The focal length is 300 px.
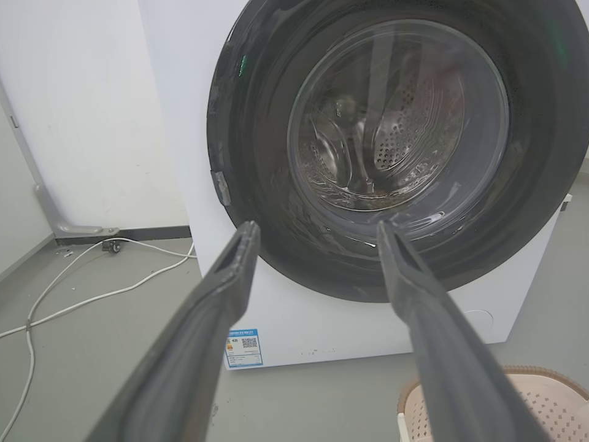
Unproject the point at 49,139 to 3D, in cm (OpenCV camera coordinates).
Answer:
(-78.9, -26.3, 101.6)

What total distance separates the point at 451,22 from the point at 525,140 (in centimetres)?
18.7

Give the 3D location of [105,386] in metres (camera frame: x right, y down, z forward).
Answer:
(-0.413, 0.363, 0.695)

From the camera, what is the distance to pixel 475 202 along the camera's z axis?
1.429 feet

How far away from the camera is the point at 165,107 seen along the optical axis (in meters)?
0.390

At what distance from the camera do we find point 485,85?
362 millimetres

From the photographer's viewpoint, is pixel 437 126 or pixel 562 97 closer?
pixel 562 97

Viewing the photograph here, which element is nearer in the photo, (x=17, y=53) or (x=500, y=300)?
(x=500, y=300)

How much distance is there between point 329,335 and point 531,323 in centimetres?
52.7

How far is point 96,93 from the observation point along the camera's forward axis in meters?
0.941

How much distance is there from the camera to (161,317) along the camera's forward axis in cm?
86.6

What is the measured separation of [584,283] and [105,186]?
5.177 ft

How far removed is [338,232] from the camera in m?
0.486

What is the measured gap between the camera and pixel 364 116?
1.461ft

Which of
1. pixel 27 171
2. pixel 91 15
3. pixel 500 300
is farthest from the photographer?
pixel 27 171

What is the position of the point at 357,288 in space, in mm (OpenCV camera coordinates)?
(105, 113, 496)

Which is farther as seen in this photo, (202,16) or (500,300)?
(500,300)

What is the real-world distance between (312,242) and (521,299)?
1.515 feet

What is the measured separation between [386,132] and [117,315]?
2.855 feet

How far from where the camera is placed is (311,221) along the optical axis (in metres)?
0.471

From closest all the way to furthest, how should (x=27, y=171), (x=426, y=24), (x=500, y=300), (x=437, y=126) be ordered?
(x=426, y=24), (x=437, y=126), (x=500, y=300), (x=27, y=171)

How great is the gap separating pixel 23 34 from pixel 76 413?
3.217ft

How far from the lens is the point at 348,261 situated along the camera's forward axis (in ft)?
1.600
